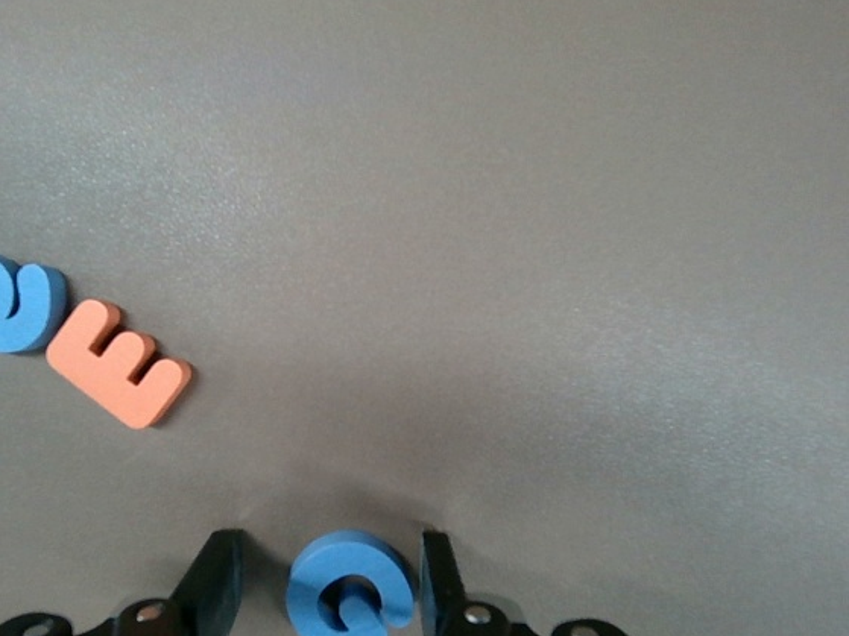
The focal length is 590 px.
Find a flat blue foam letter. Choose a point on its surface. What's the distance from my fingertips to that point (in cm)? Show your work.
Where the fingertips would meet: pixel (330, 579), depth: about 16.4 cm
Flat blue foam letter: pixel (350, 595), depth: about 15.2 cm
Forward = object depth - fingertip depth = 15.2 - 16.4 = -1.2 cm
Right of the fingertips: about 0.6 cm
Down from the fingertips: about 0.0 cm
Total distance = sqrt(forward^2 + right^2 + down^2) = sqrt((-1.2)^2 + 0.6^2 + 0.0^2) = 1.3 cm
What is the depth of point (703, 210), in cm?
15.1
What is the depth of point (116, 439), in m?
0.153
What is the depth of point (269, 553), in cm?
15.6
